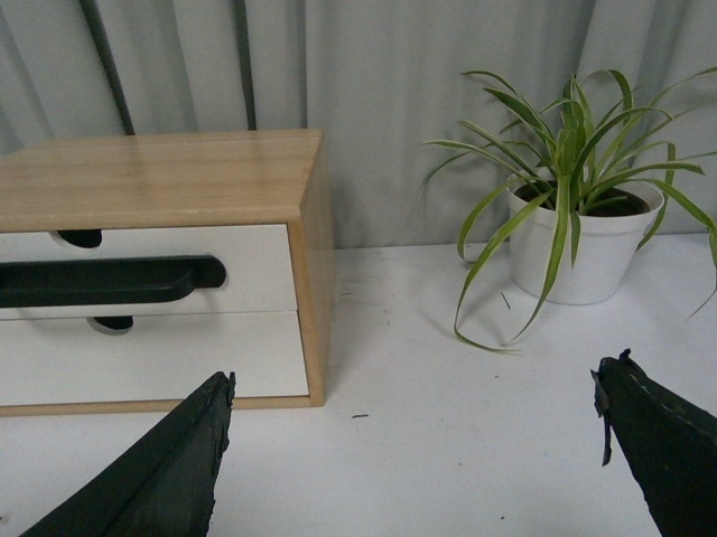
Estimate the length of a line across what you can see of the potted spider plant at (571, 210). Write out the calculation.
Physical size ≈ 29.4 cm
Opposite edges: (570, 77), (573, 303)
Apparent size = √((573 - 570)² + (303 - 77)²) = 226 px
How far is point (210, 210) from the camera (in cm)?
32.6
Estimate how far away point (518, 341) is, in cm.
50.7
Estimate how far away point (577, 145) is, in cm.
49.8
